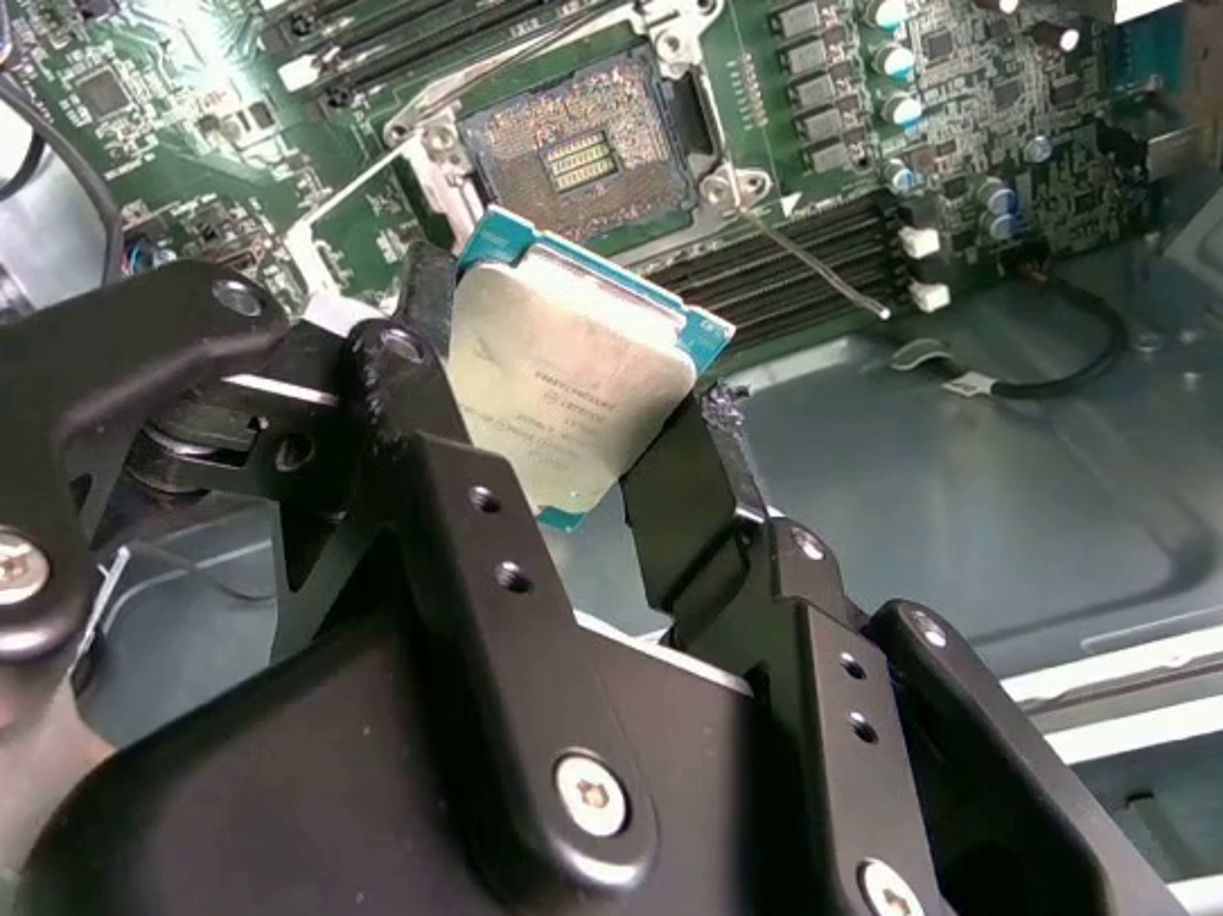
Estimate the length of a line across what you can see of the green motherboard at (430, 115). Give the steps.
Physical size ≈ 31.5 cm
Edges: (50, 115), (1124, 115)
Size in the image = 1124 − 50 = 1074 px
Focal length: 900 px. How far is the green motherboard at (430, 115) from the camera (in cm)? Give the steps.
Depth = focal length × physical size / size in the image = 900 × 31.5 / 1074 = 26.4 cm
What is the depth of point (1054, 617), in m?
0.201
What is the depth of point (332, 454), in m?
0.110
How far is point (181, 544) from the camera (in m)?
0.358
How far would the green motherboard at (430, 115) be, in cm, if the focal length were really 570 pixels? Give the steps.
Depth = focal length × physical size / size in the image = 570 × 31.5 / 1074 = 16.7 cm
